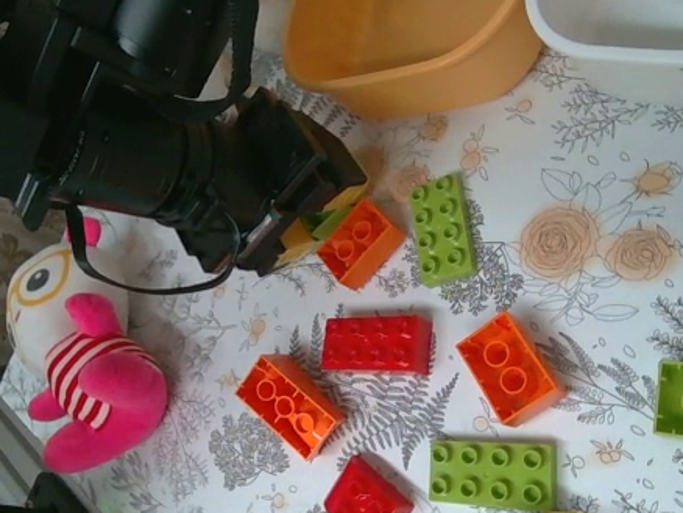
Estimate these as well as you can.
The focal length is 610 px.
<question>Left or right: which direction should I push the orange brick seen at (502, 359) to widen its gap from the photo's centre line?</question>
<answer>right</answer>
<question>Would the orange brick seen at (502, 359) have to move rightward in the picture to reach its centre?</question>
<answer>no</answer>
